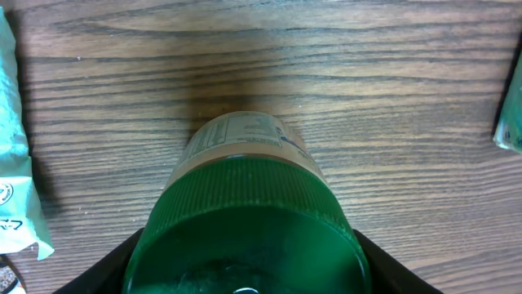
Question: If the gripper needs to reach the teal packet at 24,231, does it go right or left from the camera's viewpoint?
Answer: left

Question: Camera's view: is rightward or leftward the way to push the teal packet at 24,231 so it ends up touching the green ribbed lid?
Answer: rightward

Question: Comparing closeness to the camera, which of these claims is a mistake: the green ribbed lid is nearer or the teal packet at 24,231 is nearer?
Answer: the teal packet is nearer

Question: If someone denied that the teal packet at 24,231 is nearer the camera than the green ribbed lid, would they be wrong or right?
Answer: right

